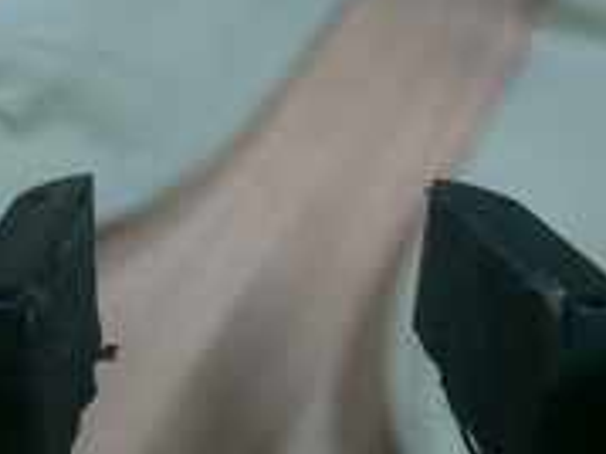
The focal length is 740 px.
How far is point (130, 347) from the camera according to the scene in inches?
5.58

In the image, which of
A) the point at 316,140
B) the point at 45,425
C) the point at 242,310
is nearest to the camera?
the point at 45,425

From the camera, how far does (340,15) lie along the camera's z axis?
0.188 m

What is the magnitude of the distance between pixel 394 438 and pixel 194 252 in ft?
0.176

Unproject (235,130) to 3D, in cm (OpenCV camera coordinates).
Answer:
(-1.6, -2.2, 16.8)

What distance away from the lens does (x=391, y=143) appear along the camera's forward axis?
0.570ft

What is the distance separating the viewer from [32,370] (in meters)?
0.072

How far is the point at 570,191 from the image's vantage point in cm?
17.6

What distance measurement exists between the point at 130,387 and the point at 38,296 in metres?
0.070

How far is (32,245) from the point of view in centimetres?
8.1

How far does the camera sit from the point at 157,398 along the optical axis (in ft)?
0.455

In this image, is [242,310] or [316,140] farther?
[316,140]

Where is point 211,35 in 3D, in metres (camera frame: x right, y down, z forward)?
(-0.023, -0.047, 0.178)

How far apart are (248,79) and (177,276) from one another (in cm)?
5.3

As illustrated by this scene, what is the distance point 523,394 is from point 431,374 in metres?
0.069

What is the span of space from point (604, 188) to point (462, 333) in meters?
0.097

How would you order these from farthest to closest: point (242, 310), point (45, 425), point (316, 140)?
point (316, 140)
point (242, 310)
point (45, 425)

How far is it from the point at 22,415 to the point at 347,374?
85mm

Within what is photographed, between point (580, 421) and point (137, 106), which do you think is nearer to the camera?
point (580, 421)

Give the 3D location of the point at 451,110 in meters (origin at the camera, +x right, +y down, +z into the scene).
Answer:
(0.034, -0.028, 0.181)

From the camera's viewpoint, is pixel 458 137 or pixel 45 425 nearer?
pixel 45 425

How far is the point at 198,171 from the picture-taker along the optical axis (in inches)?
6.35

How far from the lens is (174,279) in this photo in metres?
0.149
